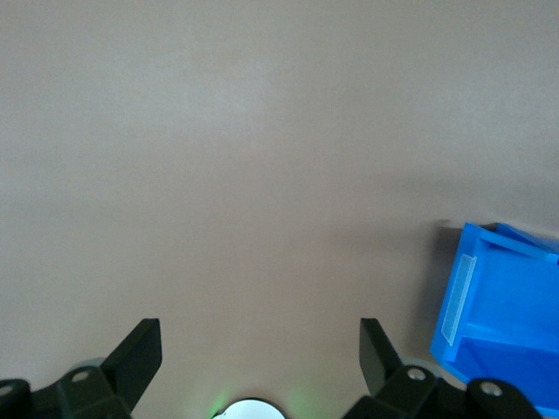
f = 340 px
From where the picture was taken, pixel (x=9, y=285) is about 70 cm away.
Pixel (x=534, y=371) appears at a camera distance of 55 cm.
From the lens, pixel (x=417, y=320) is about 62 cm away.
